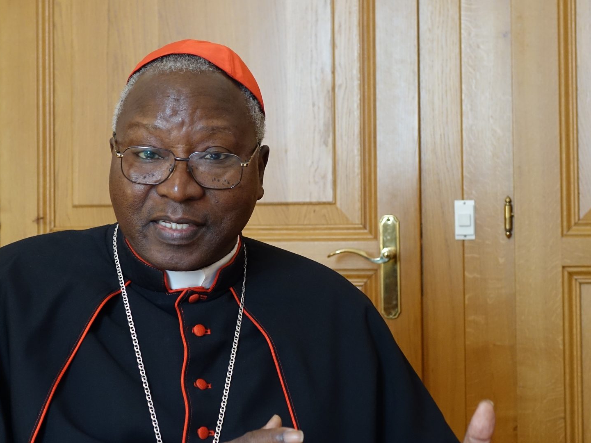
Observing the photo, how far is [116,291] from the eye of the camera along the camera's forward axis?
5.10 feet

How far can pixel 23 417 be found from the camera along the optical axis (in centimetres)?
136

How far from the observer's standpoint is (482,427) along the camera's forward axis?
4.59 ft

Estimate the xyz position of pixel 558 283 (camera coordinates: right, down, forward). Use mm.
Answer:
(921, 219, 2665)

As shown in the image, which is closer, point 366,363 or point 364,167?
point 366,363

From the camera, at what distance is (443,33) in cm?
270

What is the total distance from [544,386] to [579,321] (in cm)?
26

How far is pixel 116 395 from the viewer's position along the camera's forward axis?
1406 mm

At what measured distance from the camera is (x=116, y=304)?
61.5 inches

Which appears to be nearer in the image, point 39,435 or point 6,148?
point 39,435

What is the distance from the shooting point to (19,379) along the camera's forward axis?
139cm

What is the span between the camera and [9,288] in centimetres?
148

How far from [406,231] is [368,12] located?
2.66 ft

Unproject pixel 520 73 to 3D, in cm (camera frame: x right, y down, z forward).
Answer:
(80, -52, 268)

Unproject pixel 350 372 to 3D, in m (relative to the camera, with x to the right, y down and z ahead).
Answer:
(0.12, 0.33, 1.64)

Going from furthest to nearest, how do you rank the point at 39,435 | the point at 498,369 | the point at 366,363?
1. the point at 498,369
2. the point at 366,363
3. the point at 39,435

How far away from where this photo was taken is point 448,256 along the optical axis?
2694 mm

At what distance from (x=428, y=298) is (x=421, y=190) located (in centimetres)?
39

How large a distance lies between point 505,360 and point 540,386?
0.15 meters

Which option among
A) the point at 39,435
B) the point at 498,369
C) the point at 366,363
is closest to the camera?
the point at 39,435

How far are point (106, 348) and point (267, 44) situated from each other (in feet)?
5.20

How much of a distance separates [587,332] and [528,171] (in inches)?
23.6

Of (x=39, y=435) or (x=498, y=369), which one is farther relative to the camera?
(x=498, y=369)
